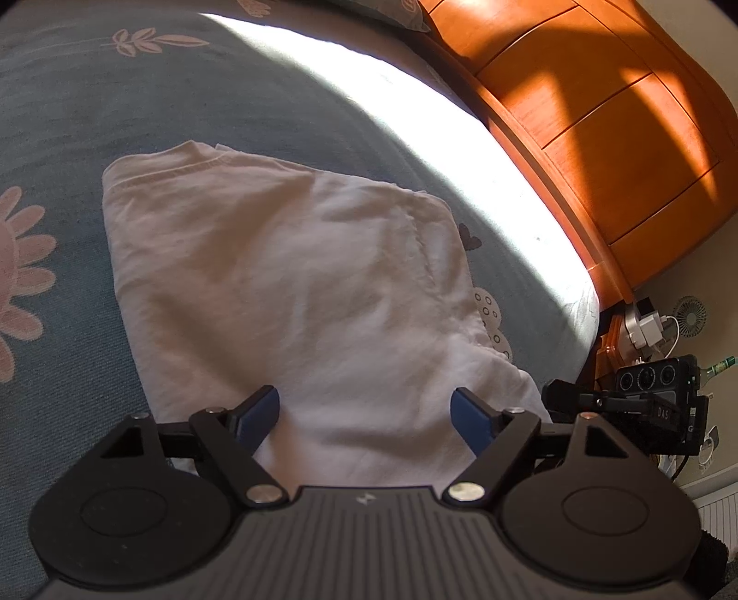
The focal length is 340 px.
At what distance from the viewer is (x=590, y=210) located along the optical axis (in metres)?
0.586

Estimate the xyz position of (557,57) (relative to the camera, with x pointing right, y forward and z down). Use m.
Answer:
(0.435, 0.523, -0.584)

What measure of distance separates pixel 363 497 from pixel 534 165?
2.486 ft

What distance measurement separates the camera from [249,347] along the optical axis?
14.9 cm

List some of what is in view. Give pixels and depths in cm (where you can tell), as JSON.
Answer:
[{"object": "orange wooden headboard", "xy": [600, 116], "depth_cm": 51.3}, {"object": "folded white garment", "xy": [295, 296], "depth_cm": 17.1}, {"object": "blue patterned bed", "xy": [69, 116]}]

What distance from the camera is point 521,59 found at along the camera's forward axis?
57.2cm

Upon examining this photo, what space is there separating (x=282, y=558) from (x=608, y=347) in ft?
2.024

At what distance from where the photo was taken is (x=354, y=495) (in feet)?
0.205

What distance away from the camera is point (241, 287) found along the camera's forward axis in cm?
15.6

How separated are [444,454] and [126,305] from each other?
172 millimetres

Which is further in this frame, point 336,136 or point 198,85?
point 336,136

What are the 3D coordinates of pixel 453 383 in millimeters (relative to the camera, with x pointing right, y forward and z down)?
(51, 195, 41)

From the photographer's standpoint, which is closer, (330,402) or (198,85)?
(330,402)

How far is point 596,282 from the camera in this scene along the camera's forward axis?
0.594 m

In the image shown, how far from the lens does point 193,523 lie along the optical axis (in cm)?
5.0

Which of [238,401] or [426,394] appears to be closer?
[238,401]

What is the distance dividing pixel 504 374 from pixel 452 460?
73 millimetres

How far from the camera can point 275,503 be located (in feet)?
0.197
